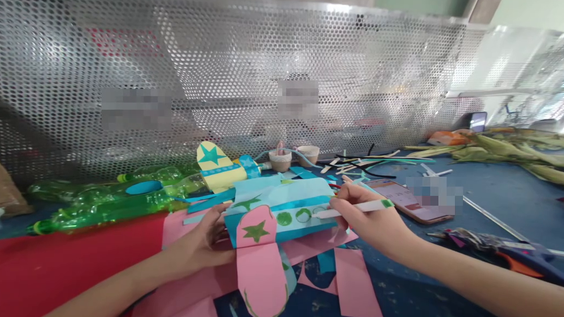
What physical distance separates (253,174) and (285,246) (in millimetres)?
257

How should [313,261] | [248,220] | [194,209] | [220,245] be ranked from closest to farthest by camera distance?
[248,220], [313,261], [220,245], [194,209]

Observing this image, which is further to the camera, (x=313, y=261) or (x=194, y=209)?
(x=194, y=209)

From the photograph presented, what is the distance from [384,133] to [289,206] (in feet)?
2.069

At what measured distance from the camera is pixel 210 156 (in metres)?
0.468

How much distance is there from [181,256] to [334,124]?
0.772m

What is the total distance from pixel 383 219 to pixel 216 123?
1.169m

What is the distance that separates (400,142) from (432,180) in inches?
14.95

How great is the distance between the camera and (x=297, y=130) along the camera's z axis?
85.6 centimetres

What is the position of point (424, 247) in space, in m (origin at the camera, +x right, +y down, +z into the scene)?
(0.139, 0.116, 0.152)

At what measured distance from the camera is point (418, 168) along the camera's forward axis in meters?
0.509

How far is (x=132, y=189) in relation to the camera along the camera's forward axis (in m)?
0.353

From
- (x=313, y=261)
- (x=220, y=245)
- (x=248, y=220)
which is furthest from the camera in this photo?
(x=220, y=245)

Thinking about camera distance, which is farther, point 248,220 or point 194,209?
point 194,209

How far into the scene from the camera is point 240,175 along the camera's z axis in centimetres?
44.2

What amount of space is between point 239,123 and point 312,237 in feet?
3.239

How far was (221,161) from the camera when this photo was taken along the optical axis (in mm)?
456

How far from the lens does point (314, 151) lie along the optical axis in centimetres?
52.6

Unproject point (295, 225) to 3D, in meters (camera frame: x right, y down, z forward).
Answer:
(0.018, 0.123, 0.226)

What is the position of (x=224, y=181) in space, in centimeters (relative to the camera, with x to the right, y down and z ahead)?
(-14.2, 7.6, 42.8)

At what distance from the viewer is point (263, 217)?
20.0 centimetres

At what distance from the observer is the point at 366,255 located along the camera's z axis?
0.723 ft
